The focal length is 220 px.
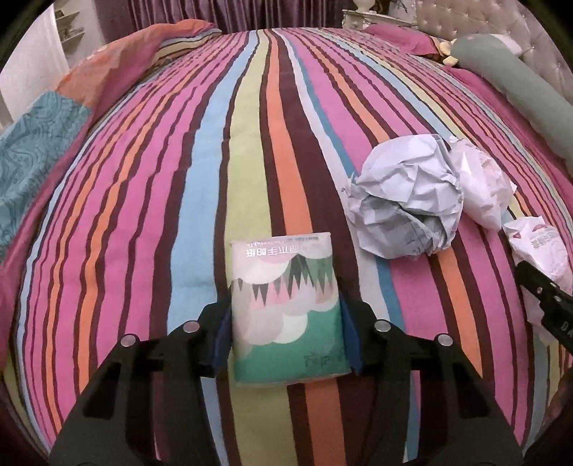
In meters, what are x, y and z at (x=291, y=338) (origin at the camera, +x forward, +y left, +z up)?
(0.085, -0.002, -0.044)

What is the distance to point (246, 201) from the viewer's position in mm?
154

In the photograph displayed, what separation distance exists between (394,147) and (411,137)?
1.3 centimetres

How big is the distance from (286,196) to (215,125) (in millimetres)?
131

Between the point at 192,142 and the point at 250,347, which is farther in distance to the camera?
the point at 192,142

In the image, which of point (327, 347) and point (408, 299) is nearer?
point (327, 347)

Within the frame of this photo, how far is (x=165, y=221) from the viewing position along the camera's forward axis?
0.149 meters

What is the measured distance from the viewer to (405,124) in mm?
205

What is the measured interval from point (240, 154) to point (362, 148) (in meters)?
0.109

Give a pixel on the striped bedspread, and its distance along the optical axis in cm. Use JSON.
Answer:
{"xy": [143, 214], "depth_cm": 15.4}

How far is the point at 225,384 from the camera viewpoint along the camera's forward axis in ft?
0.310

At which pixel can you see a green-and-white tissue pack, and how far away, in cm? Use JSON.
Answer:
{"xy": [286, 286], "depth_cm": 9.5}

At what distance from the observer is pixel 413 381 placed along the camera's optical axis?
3.45 inches

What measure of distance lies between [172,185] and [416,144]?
0.598 feet

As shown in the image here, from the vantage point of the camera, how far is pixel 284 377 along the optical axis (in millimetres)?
79

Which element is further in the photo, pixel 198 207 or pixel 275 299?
pixel 198 207

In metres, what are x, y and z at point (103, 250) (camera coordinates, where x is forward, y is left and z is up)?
(0.139, 0.156, -0.015)

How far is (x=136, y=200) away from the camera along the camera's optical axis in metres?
0.164

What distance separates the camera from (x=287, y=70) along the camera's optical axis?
296 mm

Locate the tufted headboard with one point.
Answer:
(501, 25)
